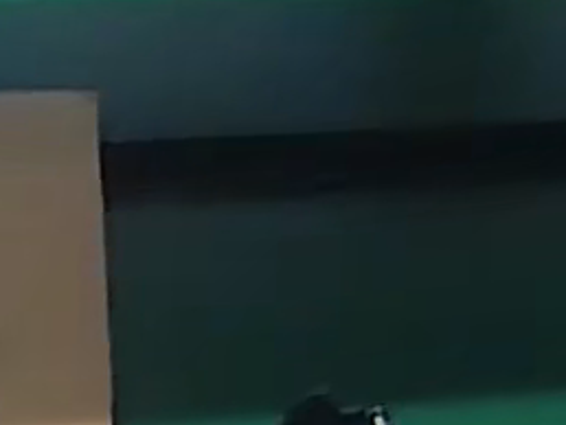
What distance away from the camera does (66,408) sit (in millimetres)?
558

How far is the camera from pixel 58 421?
55.3 centimetres

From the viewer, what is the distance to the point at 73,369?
1.889 ft

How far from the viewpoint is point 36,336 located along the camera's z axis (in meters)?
0.59

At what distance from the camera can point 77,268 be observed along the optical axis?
0.62 metres

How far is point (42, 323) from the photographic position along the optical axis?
598 millimetres

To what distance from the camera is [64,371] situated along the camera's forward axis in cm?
57.5

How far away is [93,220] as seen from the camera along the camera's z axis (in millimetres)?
646
